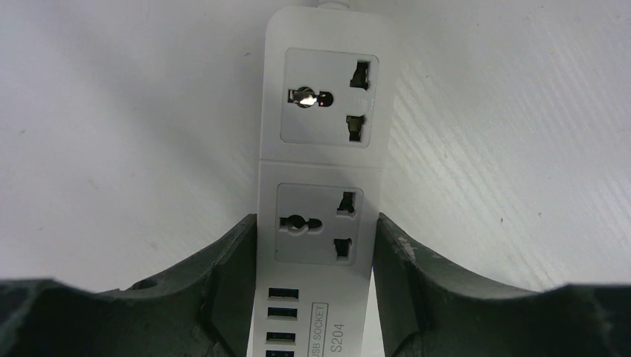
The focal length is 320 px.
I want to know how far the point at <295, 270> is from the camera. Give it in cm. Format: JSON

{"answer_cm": 13.9}

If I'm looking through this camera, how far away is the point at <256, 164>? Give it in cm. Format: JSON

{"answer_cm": 16.0}

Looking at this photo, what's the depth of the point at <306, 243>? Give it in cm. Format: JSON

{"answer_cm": 13.6}

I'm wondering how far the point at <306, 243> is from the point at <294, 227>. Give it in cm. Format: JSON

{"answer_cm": 0.8}

